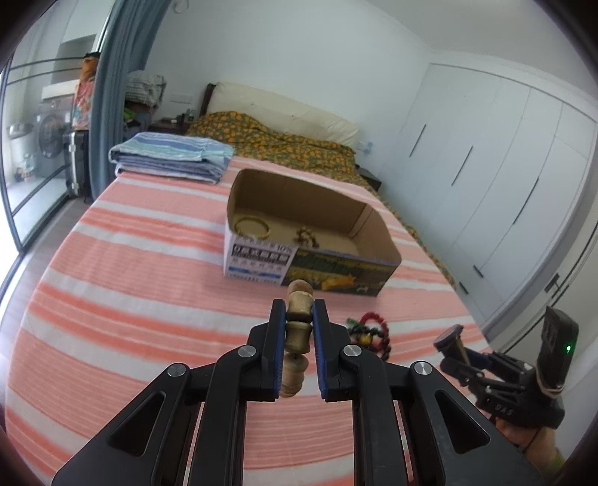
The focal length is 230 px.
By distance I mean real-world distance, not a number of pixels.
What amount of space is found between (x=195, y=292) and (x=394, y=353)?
30.5cm

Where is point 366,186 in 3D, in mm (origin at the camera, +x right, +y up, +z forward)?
(670, 584, 2076)

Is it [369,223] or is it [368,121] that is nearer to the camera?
[369,223]

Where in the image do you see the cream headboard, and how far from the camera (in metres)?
[283, 111], 2.063 metres

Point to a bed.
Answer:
(130,269)

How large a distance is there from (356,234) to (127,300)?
46.8 centimetres

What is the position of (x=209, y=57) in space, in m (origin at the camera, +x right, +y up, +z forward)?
(-0.885, 1.934, 1.625)

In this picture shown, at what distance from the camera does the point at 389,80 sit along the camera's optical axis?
2.122 meters

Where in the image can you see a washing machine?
(46,135)

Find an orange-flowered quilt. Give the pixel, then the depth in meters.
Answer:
[283,140], 2.103 meters

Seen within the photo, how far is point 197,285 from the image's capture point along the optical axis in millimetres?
290

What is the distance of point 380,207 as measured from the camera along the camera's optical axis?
82.9cm

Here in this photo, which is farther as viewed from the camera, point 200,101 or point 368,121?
point 368,121

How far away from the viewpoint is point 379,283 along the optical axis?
1.240 ft

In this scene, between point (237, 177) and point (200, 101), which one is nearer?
point (237, 177)

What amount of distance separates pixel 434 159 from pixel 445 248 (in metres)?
1.004

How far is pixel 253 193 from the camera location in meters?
0.450

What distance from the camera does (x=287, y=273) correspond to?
33.1cm

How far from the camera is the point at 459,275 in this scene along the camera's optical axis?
173.1cm

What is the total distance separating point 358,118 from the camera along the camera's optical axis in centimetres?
240.9

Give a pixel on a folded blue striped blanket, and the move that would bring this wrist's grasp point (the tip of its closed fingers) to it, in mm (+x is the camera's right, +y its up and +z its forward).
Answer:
(170, 157), offset (-300, 250, 331)

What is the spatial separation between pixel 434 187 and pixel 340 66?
1.696 metres
